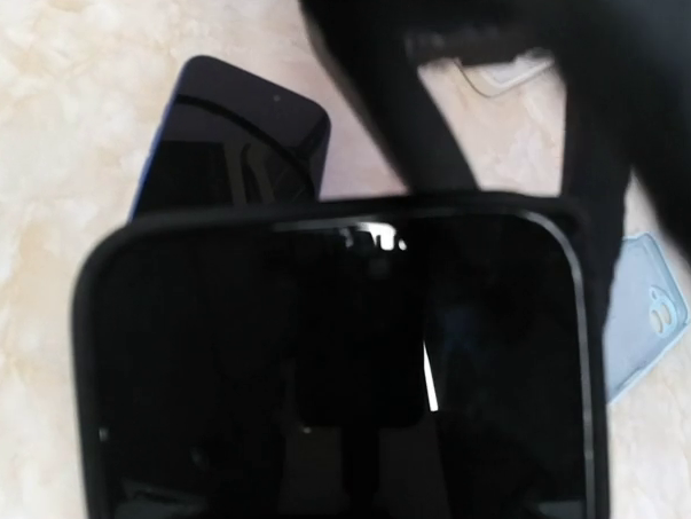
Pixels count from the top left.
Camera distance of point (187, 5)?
25.3 cm
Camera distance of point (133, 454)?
7.4 cm
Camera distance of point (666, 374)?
35.5 cm
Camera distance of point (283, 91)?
25.1 cm
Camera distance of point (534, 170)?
34.8 cm
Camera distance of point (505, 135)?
34.5 cm
